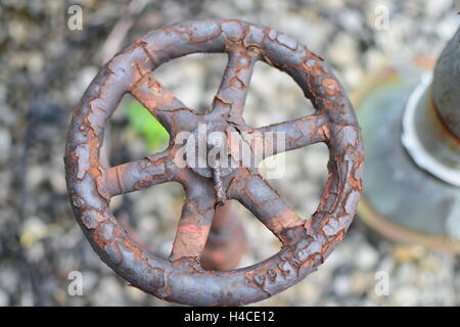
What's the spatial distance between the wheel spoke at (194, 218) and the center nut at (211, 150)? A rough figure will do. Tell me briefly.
Best guess: 49 mm.
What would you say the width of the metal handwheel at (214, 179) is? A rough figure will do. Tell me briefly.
I'd put it at 201 mm.
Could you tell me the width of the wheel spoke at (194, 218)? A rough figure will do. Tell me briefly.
Approximately 21 mm.
